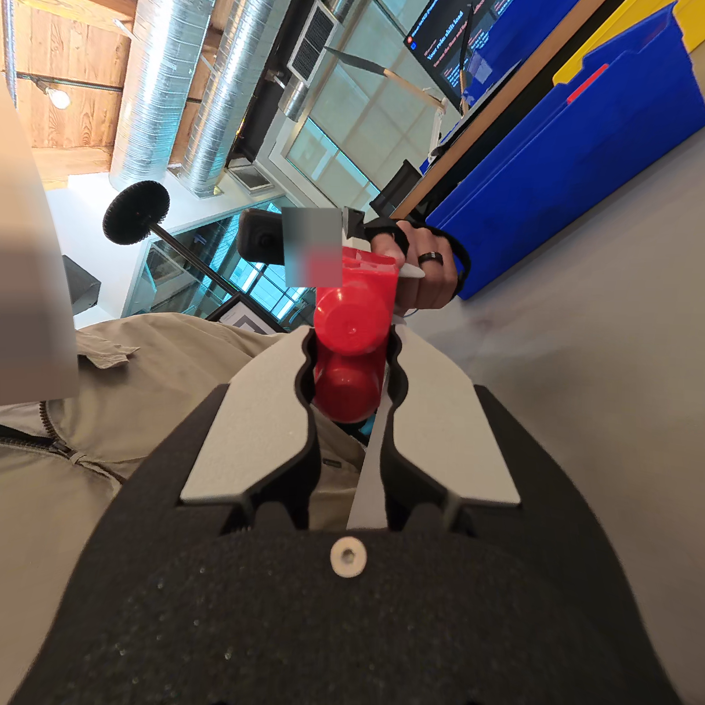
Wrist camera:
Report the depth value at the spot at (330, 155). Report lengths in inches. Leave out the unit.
182.3
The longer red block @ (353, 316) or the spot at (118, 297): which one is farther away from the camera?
spot at (118, 297)
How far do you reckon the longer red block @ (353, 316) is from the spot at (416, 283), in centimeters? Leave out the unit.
16.3
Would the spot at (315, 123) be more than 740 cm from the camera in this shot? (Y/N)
N
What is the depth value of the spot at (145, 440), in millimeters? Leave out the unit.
324
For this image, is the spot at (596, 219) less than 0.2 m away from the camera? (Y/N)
N
